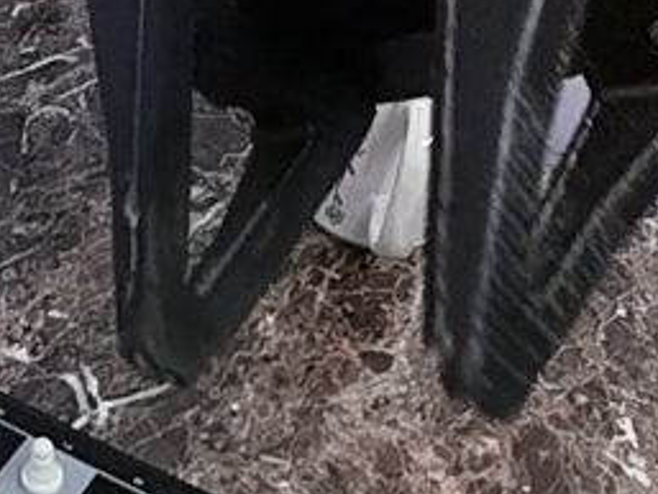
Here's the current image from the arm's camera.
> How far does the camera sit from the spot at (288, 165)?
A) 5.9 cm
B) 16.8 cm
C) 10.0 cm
B
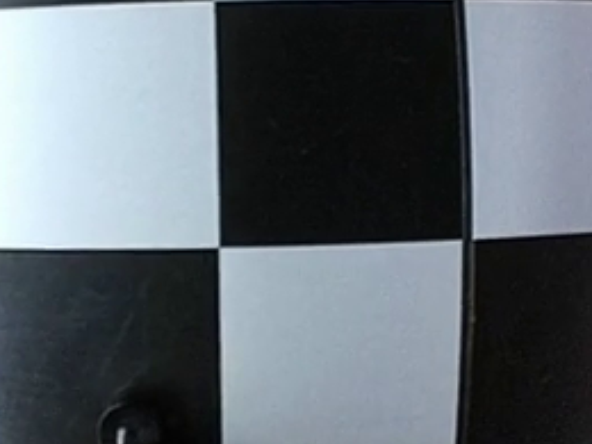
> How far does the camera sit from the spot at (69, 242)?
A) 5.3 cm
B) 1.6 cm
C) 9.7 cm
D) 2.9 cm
C
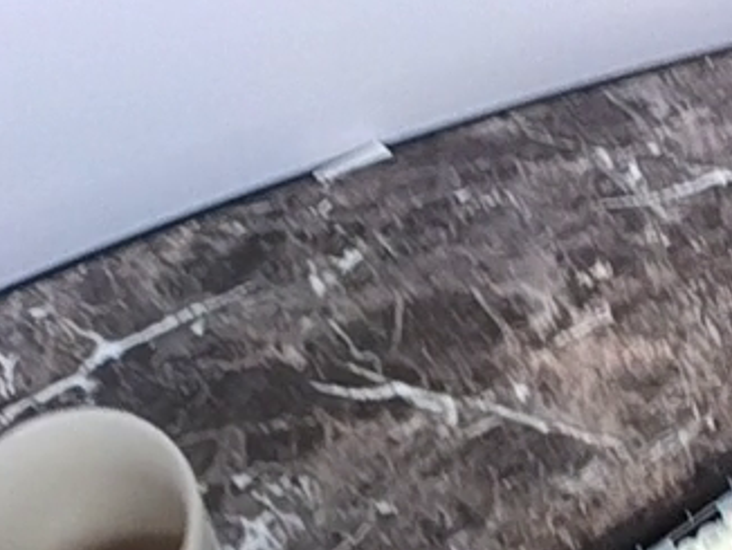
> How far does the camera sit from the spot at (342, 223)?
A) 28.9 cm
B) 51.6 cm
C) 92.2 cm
B
